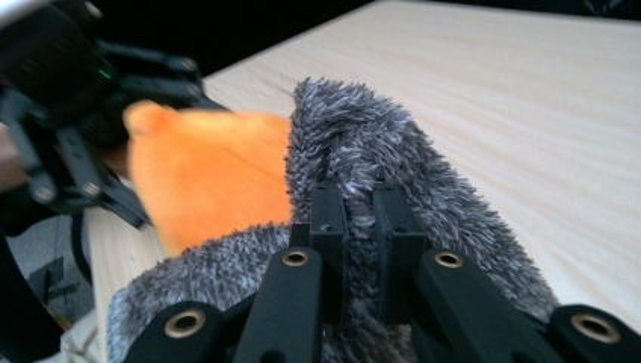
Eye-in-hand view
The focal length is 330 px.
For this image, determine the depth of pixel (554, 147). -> 0.257 meters
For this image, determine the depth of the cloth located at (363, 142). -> 0.110 meters
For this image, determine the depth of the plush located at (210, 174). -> 0.135 meters
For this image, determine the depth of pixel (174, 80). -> 0.208 meters
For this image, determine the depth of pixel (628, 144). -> 0.244 meters
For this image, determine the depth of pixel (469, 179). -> 0.251 meters
